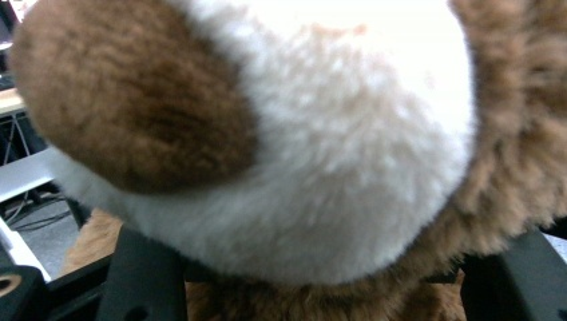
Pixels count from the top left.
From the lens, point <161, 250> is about 3 inches away.
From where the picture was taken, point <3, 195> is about 51 inches away.
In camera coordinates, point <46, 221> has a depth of 60 inches.
